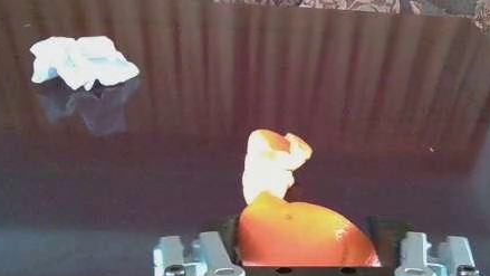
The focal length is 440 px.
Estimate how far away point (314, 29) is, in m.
0.436
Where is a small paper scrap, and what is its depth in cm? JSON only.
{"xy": [84, 60], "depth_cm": 31.1}
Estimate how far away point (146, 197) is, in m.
0.234
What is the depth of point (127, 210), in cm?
22.6
